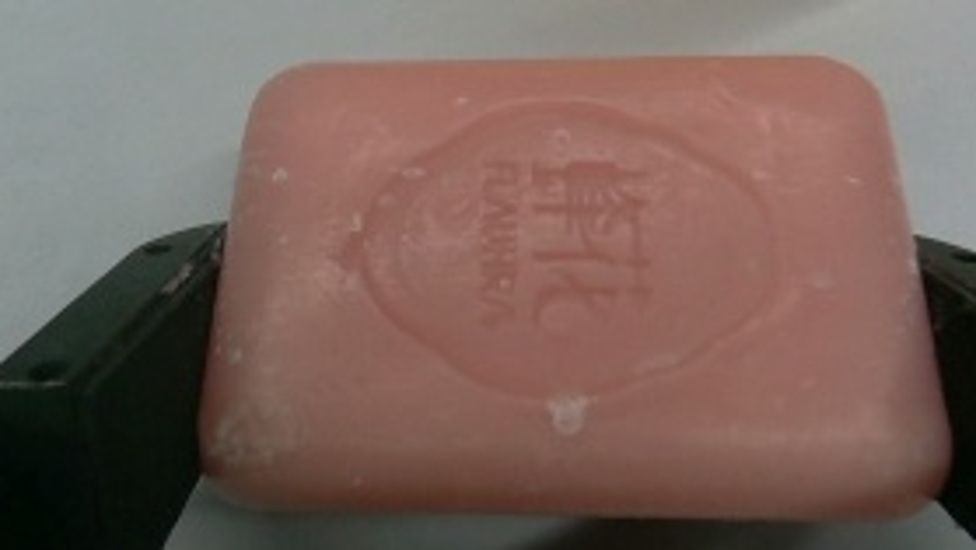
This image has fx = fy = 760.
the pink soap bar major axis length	7.1 centimeters
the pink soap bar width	4.7 centimeters
